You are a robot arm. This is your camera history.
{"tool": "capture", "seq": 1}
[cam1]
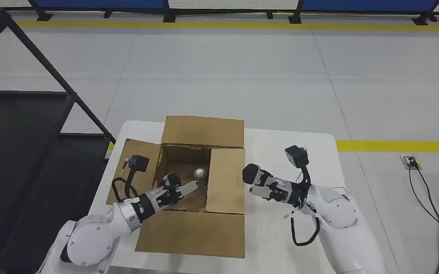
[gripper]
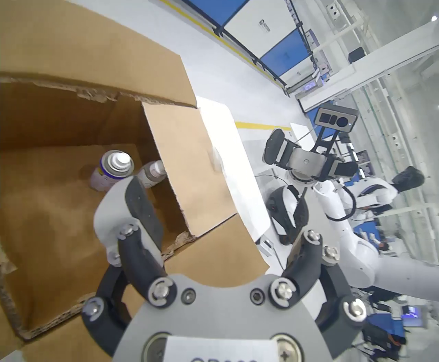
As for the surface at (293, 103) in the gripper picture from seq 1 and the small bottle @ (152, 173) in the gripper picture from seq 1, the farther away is the surface at (293, 103) in the gripper picture from seq 1.
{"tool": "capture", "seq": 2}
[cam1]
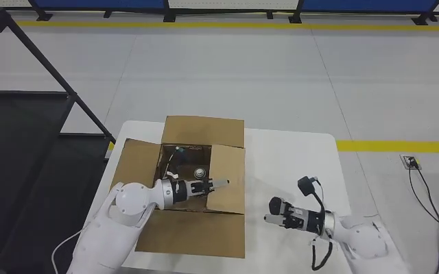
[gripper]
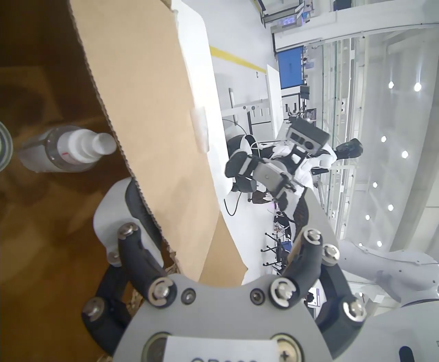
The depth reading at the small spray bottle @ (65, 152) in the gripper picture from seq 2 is 0.12 metres.
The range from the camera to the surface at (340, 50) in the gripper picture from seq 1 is 4.39 metres.
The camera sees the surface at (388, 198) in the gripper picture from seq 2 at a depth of 5.02 metres.
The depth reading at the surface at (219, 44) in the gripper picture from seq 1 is 2.48 metres.
